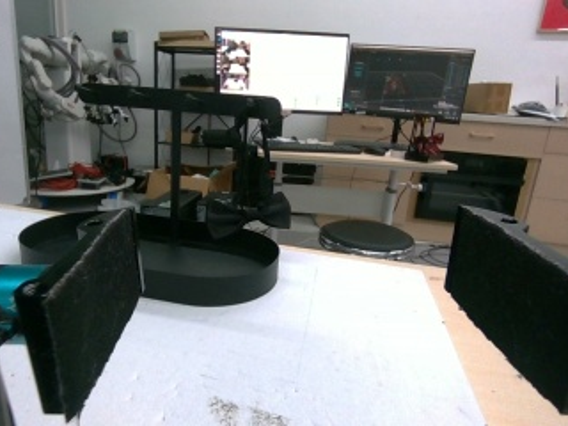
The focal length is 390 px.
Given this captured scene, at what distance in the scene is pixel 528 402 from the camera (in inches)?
10.85

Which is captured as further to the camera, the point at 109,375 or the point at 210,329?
the point at 210,329

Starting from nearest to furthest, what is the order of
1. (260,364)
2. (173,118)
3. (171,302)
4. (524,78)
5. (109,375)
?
(109,375), (260,364), (171,302), (173,118), (524,78)

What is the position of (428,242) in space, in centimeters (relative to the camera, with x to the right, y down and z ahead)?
(96.1, 19.6, 266.6)

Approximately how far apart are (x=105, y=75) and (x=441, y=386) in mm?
3512

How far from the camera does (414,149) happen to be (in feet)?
5.466

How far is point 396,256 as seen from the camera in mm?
1224

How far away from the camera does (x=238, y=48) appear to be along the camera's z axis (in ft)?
5.642

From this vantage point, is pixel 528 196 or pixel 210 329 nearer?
pixel 210 329

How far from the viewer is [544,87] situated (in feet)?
9.020

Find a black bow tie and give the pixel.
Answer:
[247, 213]

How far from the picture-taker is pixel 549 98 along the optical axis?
9.039 feet

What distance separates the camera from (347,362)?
29.6cm

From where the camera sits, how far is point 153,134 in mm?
3349

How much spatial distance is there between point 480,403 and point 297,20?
308.0 cm

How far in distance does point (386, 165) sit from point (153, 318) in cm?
136.3

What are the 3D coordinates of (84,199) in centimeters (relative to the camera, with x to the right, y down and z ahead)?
(-150.0, -10.0, 277.9)

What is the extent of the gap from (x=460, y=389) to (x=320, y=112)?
167.8 centimetres
